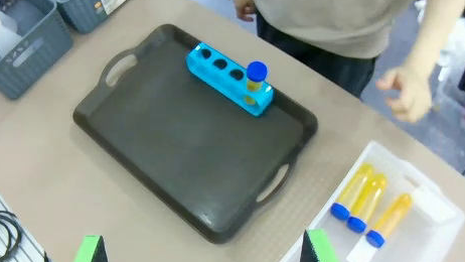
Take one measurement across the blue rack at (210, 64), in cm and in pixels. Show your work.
Actual span ≈ 17.7 cm
Edges: (190, 51), (268, 105)
Span in the image = √((268 − 190)² + (105 − 51)²) = 95 px
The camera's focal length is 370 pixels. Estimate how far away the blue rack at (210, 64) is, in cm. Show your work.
Depth = focal length × actual span / span in the image = 370 × 17.7 / 95 = 68.9 cm
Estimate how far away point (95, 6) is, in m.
0.757
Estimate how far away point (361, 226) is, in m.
0.540
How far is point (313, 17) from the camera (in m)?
0.679
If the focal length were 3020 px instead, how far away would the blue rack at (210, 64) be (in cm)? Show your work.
Depth = focal length × actual span / span in the image = 3020 × 17.7 / 95 = 562.7 cm
